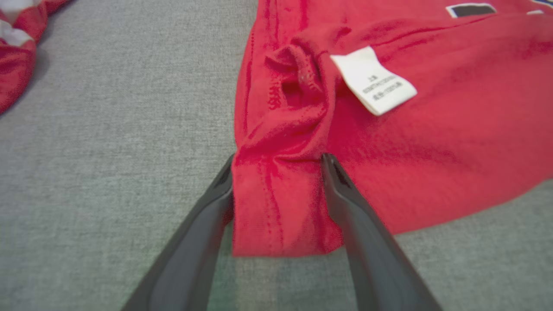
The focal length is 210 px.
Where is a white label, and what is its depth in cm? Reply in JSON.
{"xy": [381, 89], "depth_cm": 8.7}
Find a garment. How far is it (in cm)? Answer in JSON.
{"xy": [442, 158], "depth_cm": 9.1}
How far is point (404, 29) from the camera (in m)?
0.109
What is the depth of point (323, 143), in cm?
9.1
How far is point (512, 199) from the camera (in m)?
0.086
